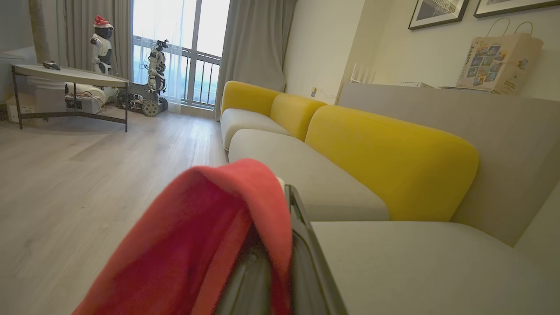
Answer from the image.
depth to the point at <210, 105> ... 375 centimeters.
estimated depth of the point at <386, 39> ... 197 centimeters.
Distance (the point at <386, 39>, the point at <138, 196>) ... 231 centimeters.
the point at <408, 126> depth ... 100 centimeters.
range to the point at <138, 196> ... 115 centimeters.
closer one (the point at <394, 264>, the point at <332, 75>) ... The point at <394, 264>.
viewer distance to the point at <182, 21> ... 327 centimeters.
